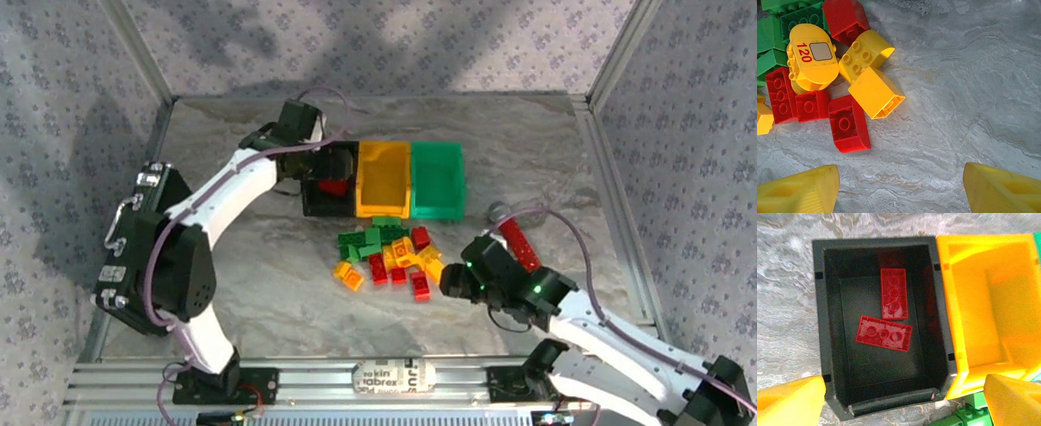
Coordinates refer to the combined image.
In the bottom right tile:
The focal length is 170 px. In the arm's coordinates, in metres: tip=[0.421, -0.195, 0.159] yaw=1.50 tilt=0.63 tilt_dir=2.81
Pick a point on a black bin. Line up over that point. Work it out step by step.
Black bin: pixel (818, 324)
Where the gripper would land: (883, 363)
Error right in the picture: about -0.063 m
Error up in the picture: about 0.040 m
Picture right, in the arm's axes = (cos(yaw), sin(yaw)) = (cos(1.50), sin(1.50)) = (0.071, 0.997)
Picture up, in the arm's axes = (-sin(yaw), cos(yaw)) = (-0.997, 0.071)
Move = error right * picture right + error up * picture up = -0.063 * (0.071, 0.997) + 0.040 * (-0.997, 0.071) = (-0.044, -0.060) m
Target = tip + move = (0.421, -0.195) + (-0.044, -0.060) = (0.377, -0.255) m
Distance to move = sqrt((-0.044)^2 + (-0.060)^2) = 0.074 m
Lined up to begin with (within 0.02 m)? 0.074 >= 0.02, so no
